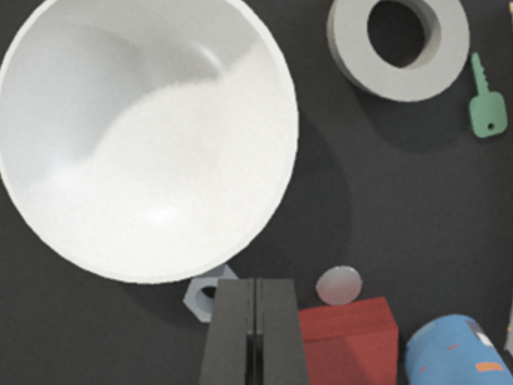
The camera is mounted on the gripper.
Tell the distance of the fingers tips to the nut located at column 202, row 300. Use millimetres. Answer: 73mm
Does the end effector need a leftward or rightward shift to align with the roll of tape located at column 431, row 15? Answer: Right
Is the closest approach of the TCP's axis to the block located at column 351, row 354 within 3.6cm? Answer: No
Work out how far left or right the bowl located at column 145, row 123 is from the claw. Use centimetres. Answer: 4.9cm to the left
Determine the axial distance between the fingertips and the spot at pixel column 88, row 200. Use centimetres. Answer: 5.2cm
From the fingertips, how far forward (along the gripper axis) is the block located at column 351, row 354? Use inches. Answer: 1.3in
